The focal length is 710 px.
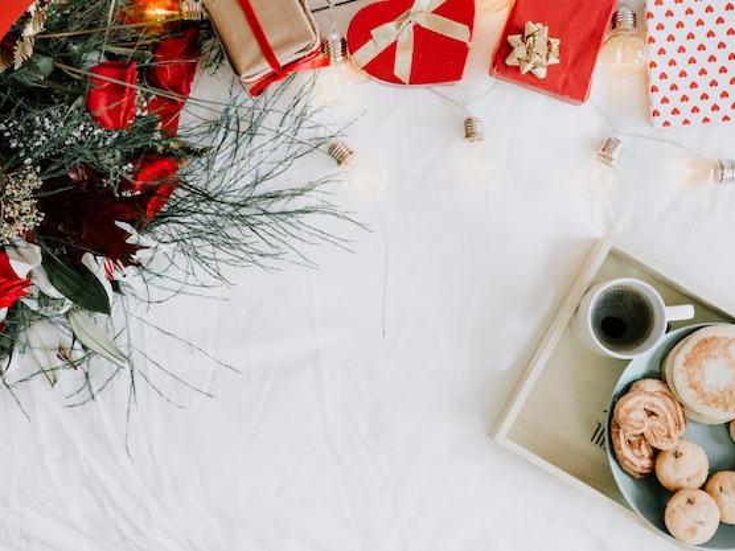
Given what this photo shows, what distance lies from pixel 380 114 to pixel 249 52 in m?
0.20

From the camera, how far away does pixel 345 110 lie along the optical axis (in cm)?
94

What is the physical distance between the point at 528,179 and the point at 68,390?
692mm

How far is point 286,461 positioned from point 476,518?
27cm

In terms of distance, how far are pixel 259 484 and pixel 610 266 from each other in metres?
0.56

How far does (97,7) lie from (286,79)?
0.27 m

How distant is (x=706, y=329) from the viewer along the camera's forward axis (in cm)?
87

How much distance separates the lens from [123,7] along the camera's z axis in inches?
31.2

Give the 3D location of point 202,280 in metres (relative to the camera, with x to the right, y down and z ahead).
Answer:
(-0.22, 0.01, 0.96)

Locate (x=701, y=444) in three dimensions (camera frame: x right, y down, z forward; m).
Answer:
(0.43, 0.22, 0.90)

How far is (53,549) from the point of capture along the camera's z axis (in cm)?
98

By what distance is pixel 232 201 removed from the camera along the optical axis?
94 cm

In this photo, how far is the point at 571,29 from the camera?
0.89m

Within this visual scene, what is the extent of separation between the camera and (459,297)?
95 cm

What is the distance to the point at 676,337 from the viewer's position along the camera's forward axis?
2.91ft

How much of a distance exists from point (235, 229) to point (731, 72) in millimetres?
680

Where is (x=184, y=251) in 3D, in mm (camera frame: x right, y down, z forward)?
(-235, -31, 905)

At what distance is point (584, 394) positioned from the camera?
920mm
